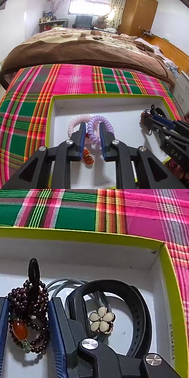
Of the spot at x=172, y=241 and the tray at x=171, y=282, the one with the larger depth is the spot at x=172, y=241.
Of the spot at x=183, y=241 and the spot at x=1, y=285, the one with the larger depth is the spot at x=183, y=241.
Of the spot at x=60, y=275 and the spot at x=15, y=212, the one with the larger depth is the spot at x=15, y=212.
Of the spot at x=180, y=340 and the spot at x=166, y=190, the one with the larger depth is the spot at x=166, y=190.
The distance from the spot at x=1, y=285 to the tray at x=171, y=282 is 122 mm.
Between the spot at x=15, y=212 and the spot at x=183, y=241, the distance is 172 mm.
